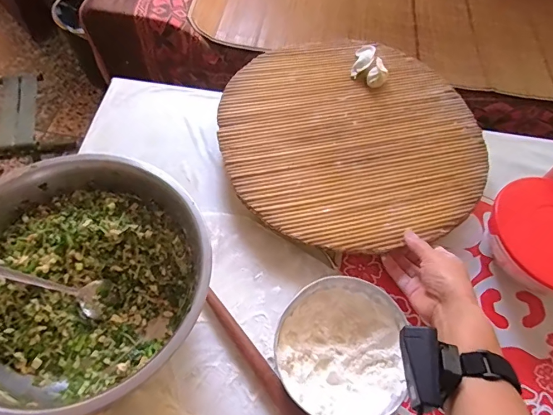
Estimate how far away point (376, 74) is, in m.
0.654
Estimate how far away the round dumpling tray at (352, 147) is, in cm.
61.8
